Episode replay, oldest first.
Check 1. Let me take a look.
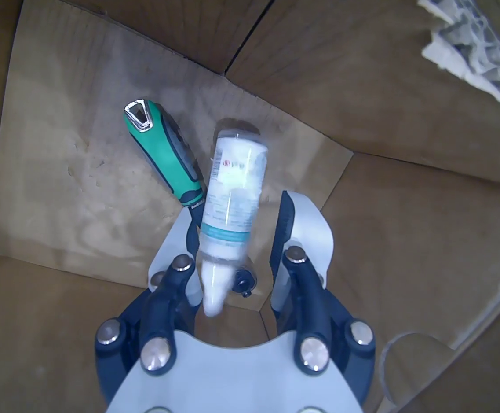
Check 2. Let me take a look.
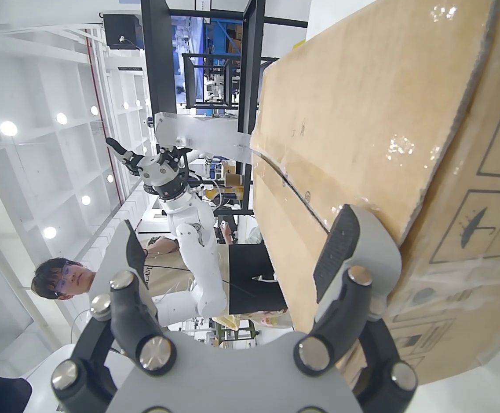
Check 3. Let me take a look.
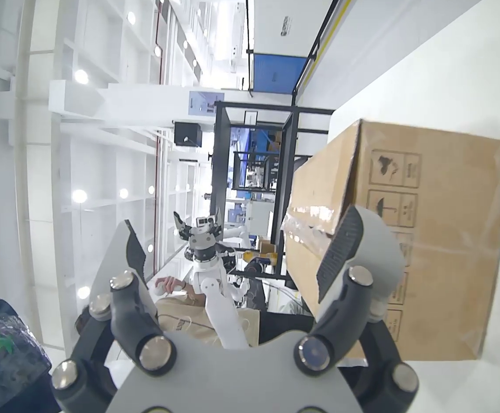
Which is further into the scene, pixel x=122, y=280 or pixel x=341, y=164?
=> pixel x=341, y=164
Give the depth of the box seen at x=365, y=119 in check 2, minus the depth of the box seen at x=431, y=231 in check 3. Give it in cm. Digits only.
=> -11.2
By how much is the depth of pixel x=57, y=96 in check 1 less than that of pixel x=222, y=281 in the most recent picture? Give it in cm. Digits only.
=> 48.2
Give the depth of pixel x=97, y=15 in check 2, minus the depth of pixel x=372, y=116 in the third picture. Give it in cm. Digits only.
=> 202.1
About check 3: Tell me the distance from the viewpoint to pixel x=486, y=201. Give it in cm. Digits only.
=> 20.5
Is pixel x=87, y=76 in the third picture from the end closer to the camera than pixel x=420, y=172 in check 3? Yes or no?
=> yes
